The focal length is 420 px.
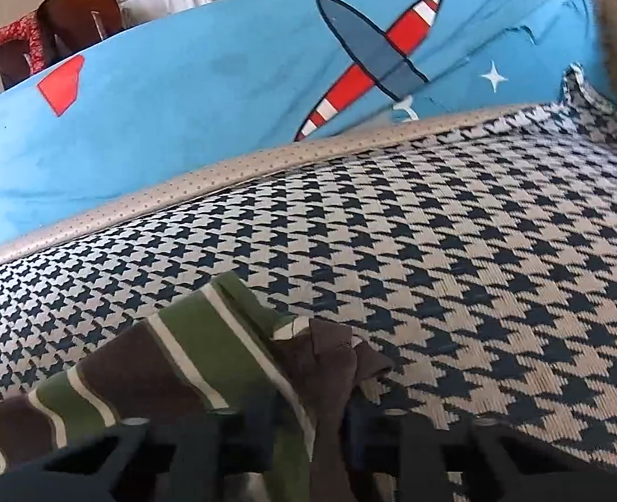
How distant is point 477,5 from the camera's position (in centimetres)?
33.9

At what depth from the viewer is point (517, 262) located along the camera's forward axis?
206 mm

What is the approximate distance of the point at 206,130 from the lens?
0.37 m

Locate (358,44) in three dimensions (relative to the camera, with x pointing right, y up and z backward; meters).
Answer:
(0.046, 0.193, -0.355)

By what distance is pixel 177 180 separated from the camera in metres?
0.38

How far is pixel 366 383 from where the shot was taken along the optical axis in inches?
6.64

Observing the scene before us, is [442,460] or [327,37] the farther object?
[327,37]

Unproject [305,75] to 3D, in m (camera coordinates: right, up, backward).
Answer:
(-0.002, 0.162, -0.363)

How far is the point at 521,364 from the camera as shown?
0.516ft

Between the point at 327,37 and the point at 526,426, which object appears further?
the point at 327,37

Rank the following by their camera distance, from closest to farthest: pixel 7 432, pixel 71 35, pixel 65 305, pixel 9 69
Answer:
pixel 7 432 < pixel 65 305 < pixel 71 35 < pixel 9 69

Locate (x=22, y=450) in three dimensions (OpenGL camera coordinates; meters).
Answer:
(-0.141, -0.094, -0.153)

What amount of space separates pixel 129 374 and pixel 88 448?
10.2 centimetres

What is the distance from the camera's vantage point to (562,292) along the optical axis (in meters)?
0.18

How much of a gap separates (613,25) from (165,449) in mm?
441

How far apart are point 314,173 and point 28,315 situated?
0.856 ft

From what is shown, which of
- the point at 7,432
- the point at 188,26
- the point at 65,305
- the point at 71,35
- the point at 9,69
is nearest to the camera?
the point at 7,432

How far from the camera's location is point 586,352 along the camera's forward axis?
15.1 cm

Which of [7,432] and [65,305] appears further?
[65,305]

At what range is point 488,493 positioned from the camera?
60 millimetres

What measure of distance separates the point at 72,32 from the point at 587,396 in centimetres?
167.6

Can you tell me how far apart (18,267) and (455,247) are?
38.9cm

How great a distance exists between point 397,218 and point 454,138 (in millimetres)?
145
